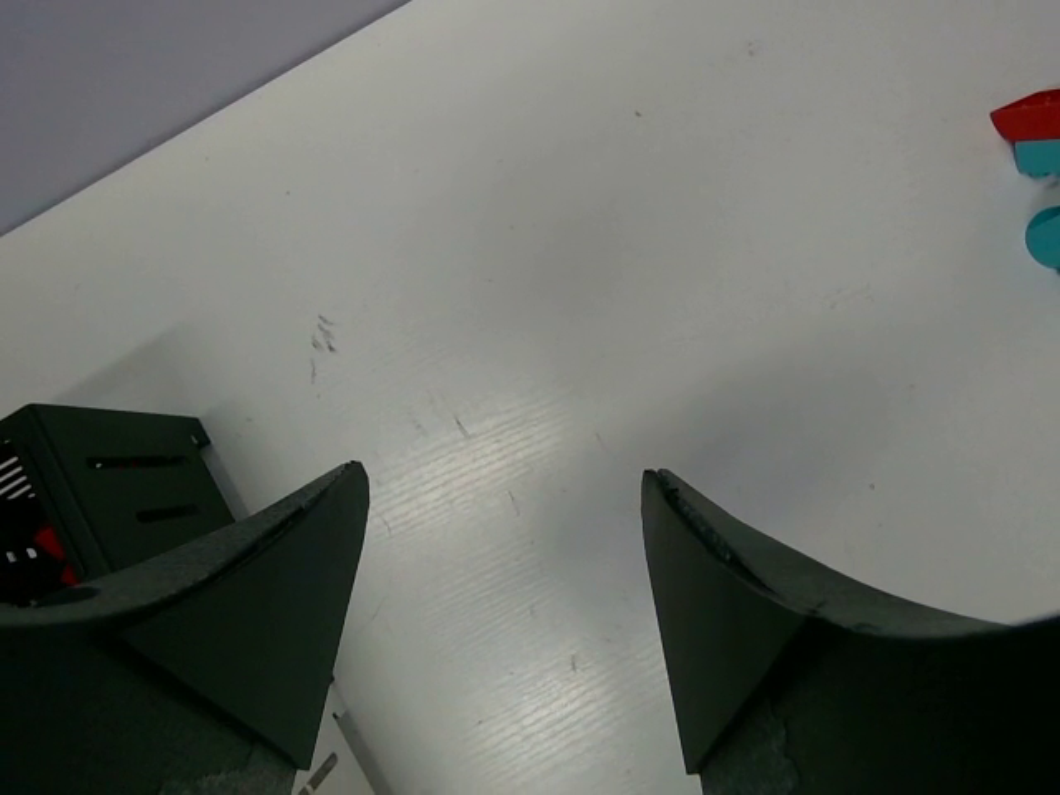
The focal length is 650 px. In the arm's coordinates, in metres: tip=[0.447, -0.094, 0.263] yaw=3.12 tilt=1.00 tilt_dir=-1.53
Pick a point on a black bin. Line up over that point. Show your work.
Black bin: at (108, 481)
Going straight down, the gripper lands at: (557, 478)
Gap right in the image ≈ -0.209 m
Gap up in the image ≈ -0.005 m
Image right, in the arm's axes = (cos(yaw), sin(yaw)) = (cos(3.12), sin(3.12)) = (-1.000, 0.022)
Image up, in the arm's axes = (-sin(yaw), cos(yaw)) = (-0.022, -1.000)
Move = gap right · image right + gap up · image up = -0.209 · (-1.000, 0.022) + (-0.005) · (-0.022, -1.000) = (0.209, 0.000) m
New position = tip + move = (0.447, -0.094) + (0.209, 0.000) = (0.656, -0.094) m
Distance to move = √(0.209² + 0.000²) = 0.209 m
Lined up before moving (within 0.02 m)? 0.209 ≥ 0.02, so no
